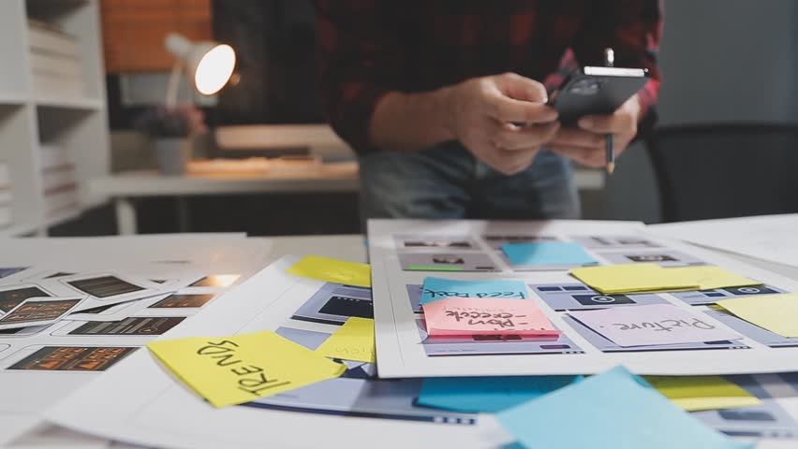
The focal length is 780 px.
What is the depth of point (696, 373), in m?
0.412
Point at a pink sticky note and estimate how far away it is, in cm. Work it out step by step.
Position in the image: (653, 325)
Endpoints: (568, 313), (741, 336)
Size in pixels = √((741 - 568)² + (336 - 313)²) = 175 px
True size ≈ 10.7 cm
Depth = focal length × true size / size in pixels = 780 × 10.7 / 175 = 47.7 cm
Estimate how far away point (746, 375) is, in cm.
43.0
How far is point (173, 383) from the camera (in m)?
0.409
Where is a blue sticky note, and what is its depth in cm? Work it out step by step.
Position in the image: (487, 391)
Endpoints: (418, 398), (581, 378)
Size in pixels = √((581 - 418)² + (398 - 378)²) = 164 px
True size ≈ 8.7 cm
Depth = focal length × true size / size in pixels = 780 × 8.7 / 164 = 41.4 cm
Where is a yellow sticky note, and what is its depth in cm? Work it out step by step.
Position in the image: (243, 365)
Endpoints: (147, 346), (346, 369)
Size in pixels = √((346 - 147)² + (369 - 346)²) = 200 px
True size ≈ 11.1 cm
Depth = focal length × true size / size in pixels = 780 × 11.1 / 200 = 43.3 cm
